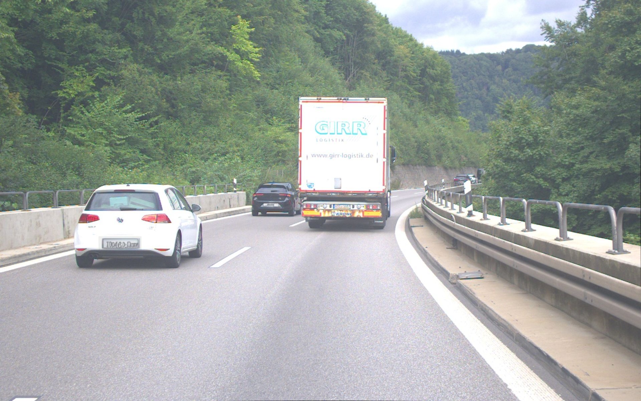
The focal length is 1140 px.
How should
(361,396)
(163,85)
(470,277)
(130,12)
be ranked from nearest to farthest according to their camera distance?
(361,396) < (470,277) < (163,85) < (130,12)

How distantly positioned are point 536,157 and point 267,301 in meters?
42.8

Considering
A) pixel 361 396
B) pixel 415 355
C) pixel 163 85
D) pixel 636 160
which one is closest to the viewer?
pixel 361 396

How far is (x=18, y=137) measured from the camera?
47.8m

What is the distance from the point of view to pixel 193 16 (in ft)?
231

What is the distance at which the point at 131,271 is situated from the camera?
1876 centimetres

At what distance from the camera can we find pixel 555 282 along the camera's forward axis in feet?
38.2

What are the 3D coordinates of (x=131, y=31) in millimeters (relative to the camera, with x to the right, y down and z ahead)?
(-12252, -10739, 74903)

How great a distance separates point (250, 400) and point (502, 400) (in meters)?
1.74

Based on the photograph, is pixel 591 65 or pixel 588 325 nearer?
pixel 588 325

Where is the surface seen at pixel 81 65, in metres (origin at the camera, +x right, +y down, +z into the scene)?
(-13.91, -7.60, 67.09)

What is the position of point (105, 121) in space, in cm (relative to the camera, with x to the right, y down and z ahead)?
(-1164, -409, 6276)

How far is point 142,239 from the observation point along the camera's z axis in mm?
17866

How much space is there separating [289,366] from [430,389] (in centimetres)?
139

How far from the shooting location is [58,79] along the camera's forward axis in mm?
64868

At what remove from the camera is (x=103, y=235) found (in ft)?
58.6

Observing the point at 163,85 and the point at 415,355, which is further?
the point at 163,85

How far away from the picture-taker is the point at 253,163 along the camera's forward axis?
2792 inches

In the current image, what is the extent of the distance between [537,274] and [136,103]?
54342 mm

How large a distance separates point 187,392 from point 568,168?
4968 cm

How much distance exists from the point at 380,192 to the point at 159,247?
15178 millimetres

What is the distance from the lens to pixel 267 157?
76.8 m

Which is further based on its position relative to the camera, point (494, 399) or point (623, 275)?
point (623, 275)
